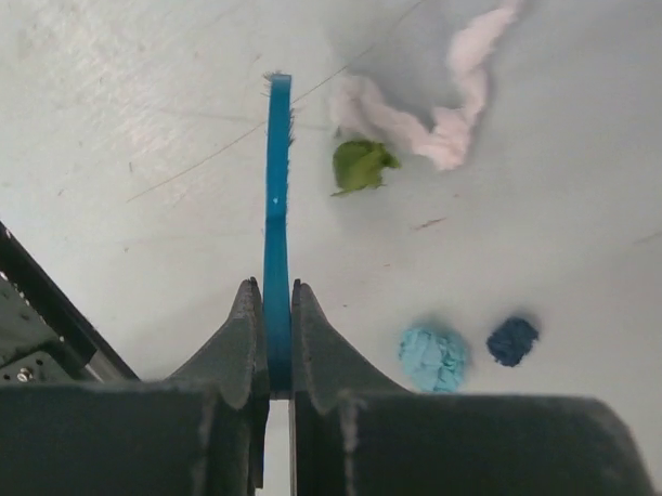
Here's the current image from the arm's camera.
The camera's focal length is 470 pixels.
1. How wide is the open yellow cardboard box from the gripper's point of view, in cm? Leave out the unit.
open yellow cardboard box not visible
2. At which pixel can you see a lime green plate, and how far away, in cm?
lime green plate not visible
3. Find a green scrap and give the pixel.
column 362, row 164
